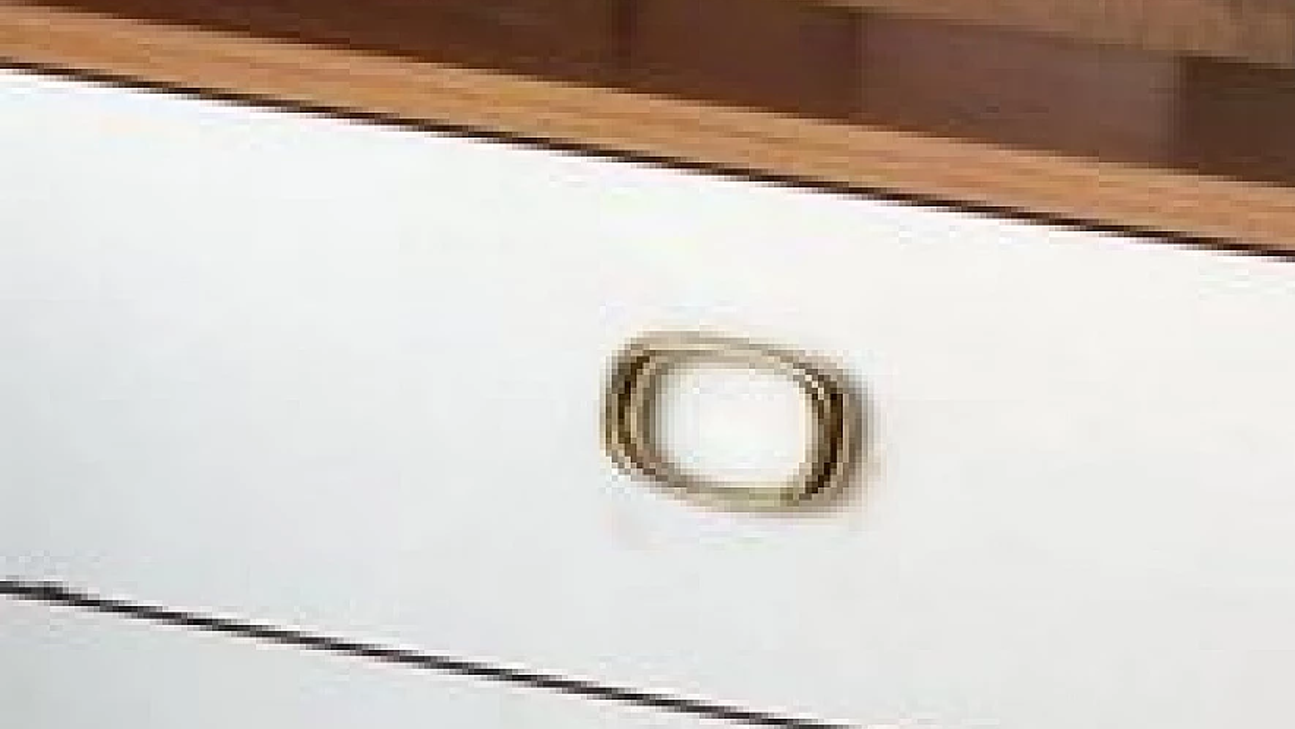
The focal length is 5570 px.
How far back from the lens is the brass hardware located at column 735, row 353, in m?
1.57 m.
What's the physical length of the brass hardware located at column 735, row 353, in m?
0.07 m.
